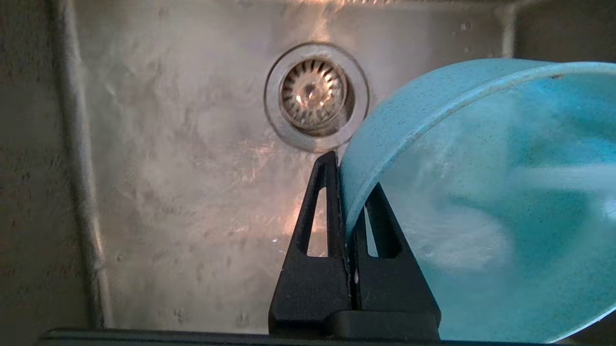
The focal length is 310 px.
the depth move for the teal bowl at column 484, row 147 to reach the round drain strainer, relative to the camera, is farther
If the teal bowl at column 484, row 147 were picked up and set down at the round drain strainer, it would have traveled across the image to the left.
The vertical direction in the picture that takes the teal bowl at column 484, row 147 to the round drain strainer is up.
